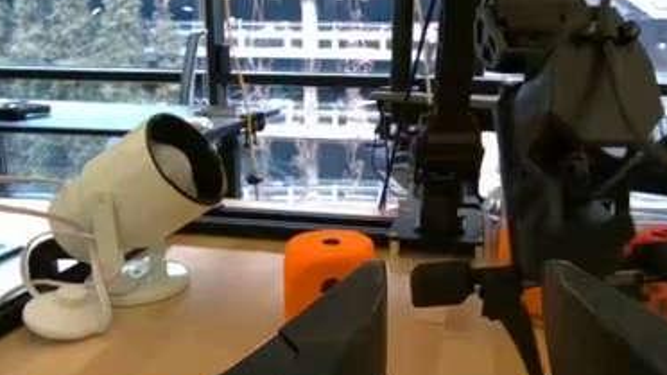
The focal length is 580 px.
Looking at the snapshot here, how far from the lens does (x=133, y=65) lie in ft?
11.29

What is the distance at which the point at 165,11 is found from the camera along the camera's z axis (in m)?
3.33

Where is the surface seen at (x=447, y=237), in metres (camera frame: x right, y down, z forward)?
(0.146, 0.064, 0.729)

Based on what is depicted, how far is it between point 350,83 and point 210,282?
8.586ft

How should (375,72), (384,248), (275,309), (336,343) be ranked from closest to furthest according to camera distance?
(336,343)
(275,309)
(384,248)
(375,72)

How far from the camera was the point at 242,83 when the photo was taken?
3285 mm

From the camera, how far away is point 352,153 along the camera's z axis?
324.5cm

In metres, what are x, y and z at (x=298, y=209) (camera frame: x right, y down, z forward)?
(-0.048, 0.031, 0.860)

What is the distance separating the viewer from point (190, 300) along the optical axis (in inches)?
24.25

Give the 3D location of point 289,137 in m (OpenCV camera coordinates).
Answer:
(-0.237, -0.284, 3.335)

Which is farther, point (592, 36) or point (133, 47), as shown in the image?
point (133, 47)

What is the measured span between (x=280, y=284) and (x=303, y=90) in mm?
2681

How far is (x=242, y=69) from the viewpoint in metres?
3.32

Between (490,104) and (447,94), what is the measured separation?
0.05m

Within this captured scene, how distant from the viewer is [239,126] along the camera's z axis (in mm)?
2607

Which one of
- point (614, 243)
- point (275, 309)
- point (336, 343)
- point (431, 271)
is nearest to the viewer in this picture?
point (336, 343)

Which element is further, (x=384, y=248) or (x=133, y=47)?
(x=133, y=47)

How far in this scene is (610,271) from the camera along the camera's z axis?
13.23 inches

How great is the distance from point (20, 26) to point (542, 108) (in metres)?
3.85

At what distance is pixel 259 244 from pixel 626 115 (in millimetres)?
537

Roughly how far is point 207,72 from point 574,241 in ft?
10.49

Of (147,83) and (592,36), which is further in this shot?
(147,83)

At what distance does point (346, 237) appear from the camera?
546mm
